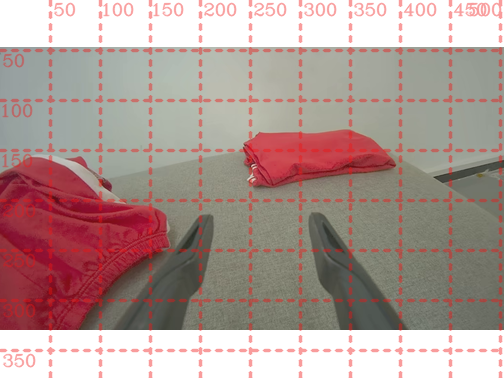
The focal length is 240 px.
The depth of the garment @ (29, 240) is seven inches.
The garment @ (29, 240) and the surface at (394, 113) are thirty-one inches apart.
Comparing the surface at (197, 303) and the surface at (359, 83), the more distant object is the surface at (359, 83).
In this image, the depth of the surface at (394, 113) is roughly twenty-six inches.
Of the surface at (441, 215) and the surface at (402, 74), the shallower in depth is the surface at (441, 215).
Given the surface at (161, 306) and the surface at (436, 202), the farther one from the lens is the surface at (436, 202).
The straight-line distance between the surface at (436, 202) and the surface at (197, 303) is eleven inches.
